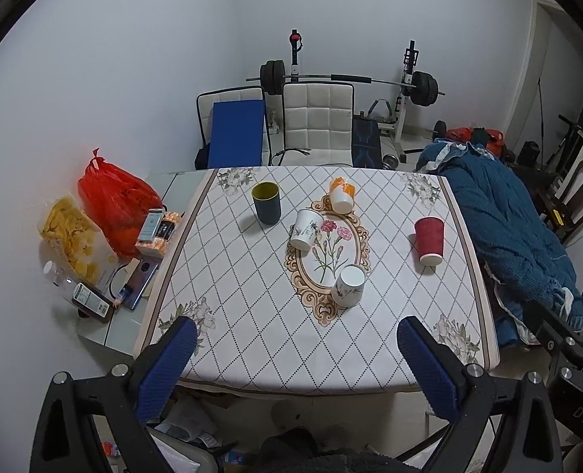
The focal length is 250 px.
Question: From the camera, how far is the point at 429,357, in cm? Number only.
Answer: 7.8

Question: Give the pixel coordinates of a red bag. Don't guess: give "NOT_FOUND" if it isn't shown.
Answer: 112,197

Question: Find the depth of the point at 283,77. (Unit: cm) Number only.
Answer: 182.0

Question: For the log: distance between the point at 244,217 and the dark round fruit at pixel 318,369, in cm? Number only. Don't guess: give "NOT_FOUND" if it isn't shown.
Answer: NOT_FOUND

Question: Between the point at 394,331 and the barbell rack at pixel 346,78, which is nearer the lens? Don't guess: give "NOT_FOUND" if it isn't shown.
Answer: point at 394,331

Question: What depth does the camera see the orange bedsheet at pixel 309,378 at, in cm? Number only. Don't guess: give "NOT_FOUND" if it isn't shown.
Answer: NOT_FOUND

